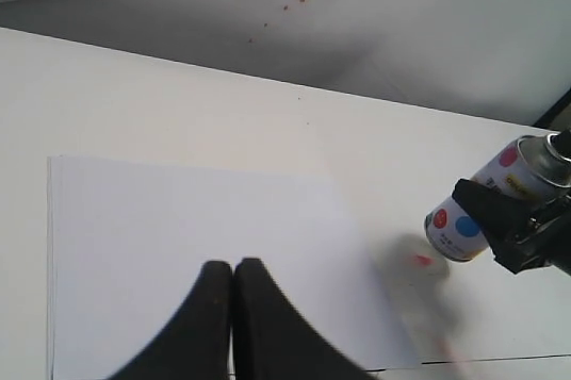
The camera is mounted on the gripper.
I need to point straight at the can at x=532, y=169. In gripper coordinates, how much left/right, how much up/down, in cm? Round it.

right: 24 cm, down: 7 cm

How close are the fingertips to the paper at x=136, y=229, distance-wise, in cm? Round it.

33 cm

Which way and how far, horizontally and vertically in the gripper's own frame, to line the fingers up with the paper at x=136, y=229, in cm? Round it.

left: 8 cm, down: 12 cm

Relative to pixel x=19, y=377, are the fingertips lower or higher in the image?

higher

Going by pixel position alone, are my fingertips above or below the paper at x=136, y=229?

below

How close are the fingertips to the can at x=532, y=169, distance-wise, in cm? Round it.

39 cm

